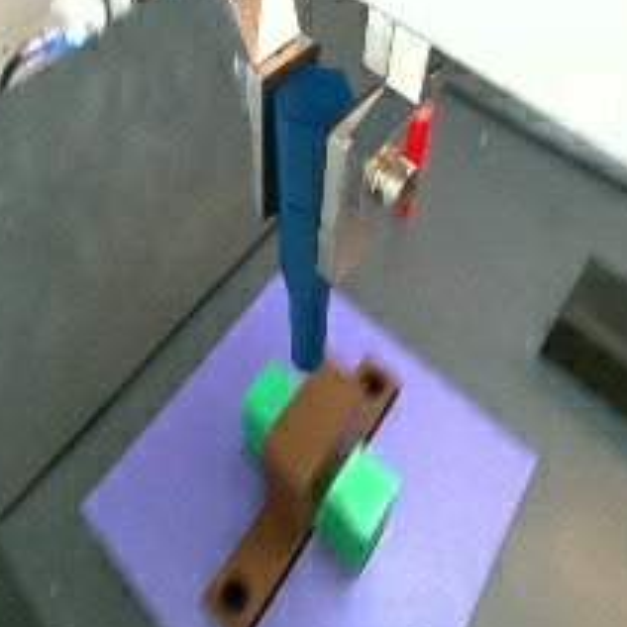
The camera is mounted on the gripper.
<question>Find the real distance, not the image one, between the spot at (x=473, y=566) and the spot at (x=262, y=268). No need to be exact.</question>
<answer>289 mm</answer>
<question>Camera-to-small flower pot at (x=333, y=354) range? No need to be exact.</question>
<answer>small flower pot not visible</answer>
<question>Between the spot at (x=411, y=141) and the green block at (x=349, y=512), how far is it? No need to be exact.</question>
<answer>309 mm</answer>
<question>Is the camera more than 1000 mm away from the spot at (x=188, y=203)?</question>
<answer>no</answer>
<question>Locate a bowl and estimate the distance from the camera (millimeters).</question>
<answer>bowl not visible</answer>
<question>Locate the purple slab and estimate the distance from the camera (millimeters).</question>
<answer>(x=444, y=542), 312 mm</answer>
